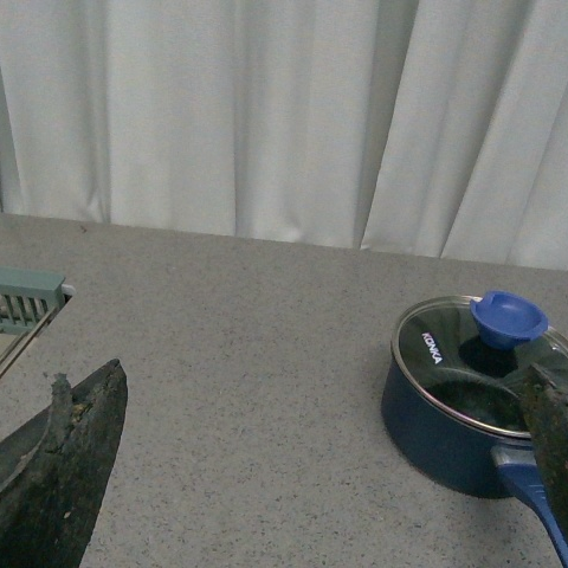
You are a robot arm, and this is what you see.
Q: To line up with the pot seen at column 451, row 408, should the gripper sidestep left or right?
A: Right.
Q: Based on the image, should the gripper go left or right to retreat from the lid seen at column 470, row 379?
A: Left.
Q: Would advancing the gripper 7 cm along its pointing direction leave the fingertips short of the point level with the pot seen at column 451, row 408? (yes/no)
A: Yes.
